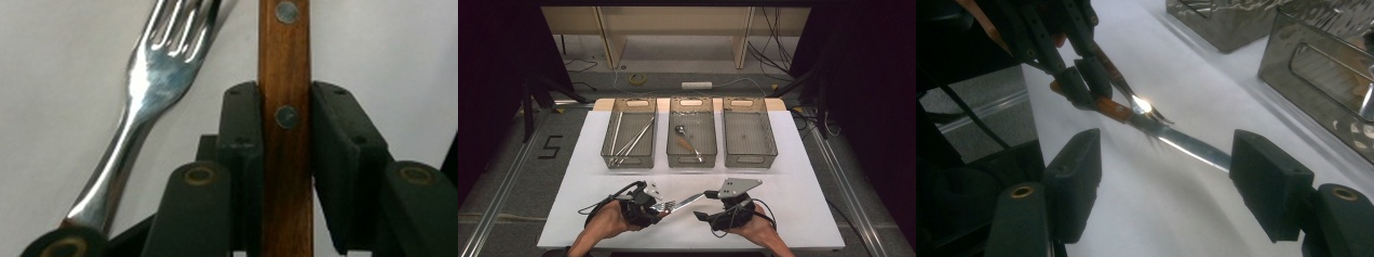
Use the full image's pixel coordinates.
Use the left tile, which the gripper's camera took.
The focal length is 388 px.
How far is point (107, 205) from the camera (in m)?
0.131
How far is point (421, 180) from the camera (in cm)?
6.5
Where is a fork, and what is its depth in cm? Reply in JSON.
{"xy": [162, 64], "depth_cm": 14.1}
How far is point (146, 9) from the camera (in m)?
0.144
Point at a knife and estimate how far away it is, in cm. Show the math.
Position in the image: (284, 42)
Opposite edges: (259, 87), (308, 87)
Apparent span = 308 − 259 = 49 px
True span ≈ 1.1 cm
Distance = focal length × true span / apparent span = 388 × 1.1 / 49 = 8.7 cm
